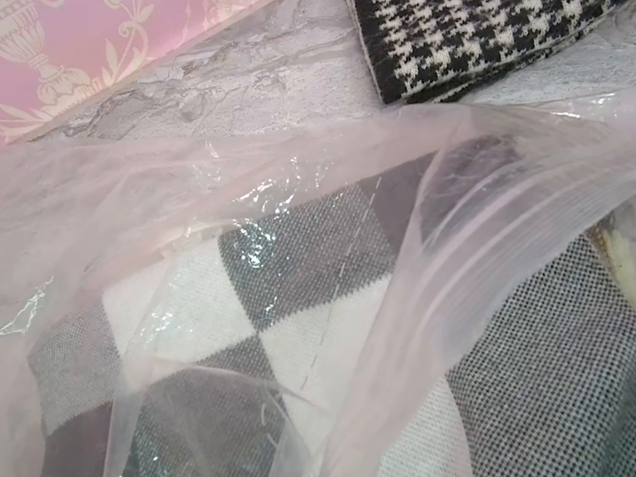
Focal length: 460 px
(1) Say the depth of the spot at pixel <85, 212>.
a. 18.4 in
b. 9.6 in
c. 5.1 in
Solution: a
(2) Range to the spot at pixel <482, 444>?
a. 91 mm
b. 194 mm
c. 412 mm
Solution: b
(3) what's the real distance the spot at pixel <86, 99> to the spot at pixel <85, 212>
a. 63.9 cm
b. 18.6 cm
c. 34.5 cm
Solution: b
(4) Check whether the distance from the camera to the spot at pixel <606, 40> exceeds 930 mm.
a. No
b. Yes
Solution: a
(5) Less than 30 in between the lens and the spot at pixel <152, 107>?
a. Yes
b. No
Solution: a
